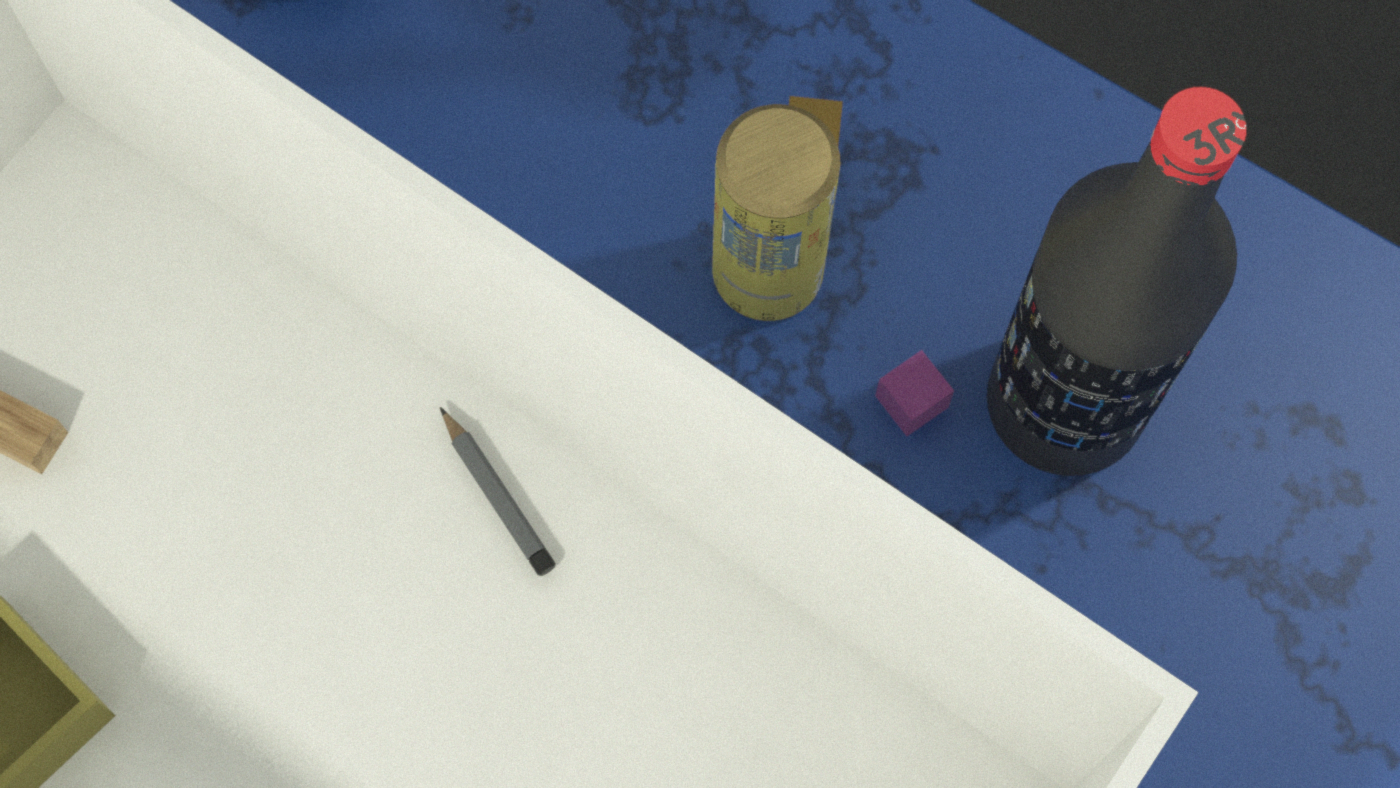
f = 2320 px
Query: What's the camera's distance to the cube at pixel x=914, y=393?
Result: About 107 cm.
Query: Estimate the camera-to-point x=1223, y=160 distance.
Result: I'd estimate 80 cm.
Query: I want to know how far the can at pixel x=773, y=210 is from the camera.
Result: Its depth is about 98 cm.
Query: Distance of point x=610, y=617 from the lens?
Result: The camera is 106 cm from point x=610, y=617.
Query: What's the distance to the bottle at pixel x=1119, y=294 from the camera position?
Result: 89 cm from the camera.
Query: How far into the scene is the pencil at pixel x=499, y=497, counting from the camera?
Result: Roughly 106 cm from the viewpoint.
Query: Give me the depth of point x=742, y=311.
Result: About 110 cm from the camera.
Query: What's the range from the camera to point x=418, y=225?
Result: Around 92 cm.
